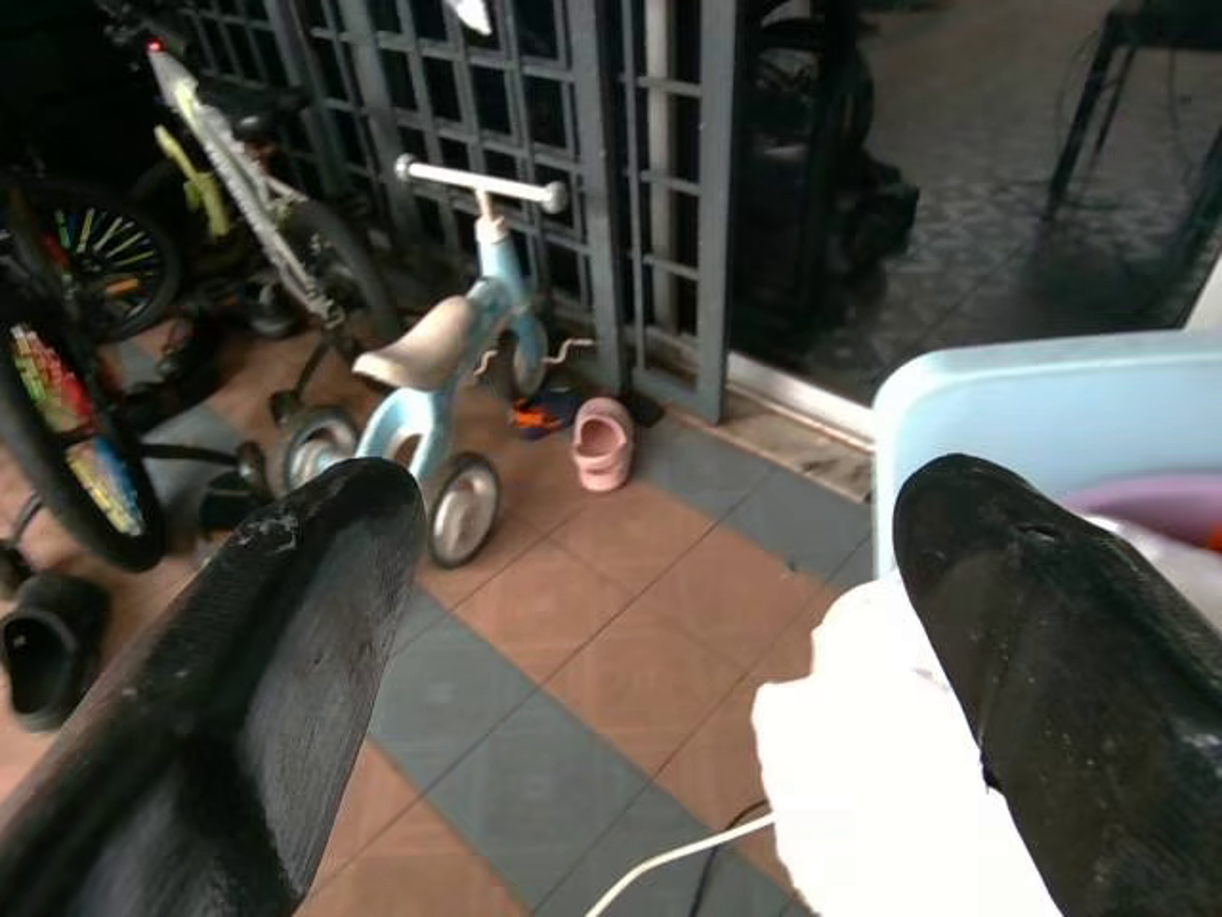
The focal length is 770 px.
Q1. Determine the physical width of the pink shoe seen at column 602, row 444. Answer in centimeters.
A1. Around 9.8 cm across.

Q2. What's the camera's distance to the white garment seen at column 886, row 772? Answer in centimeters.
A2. 29.5 cm from the camera.

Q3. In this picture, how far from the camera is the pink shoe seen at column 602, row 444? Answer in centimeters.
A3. I'd estimate 121.3 cm.

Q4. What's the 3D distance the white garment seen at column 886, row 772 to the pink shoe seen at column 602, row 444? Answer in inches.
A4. Close to 36.9 in.

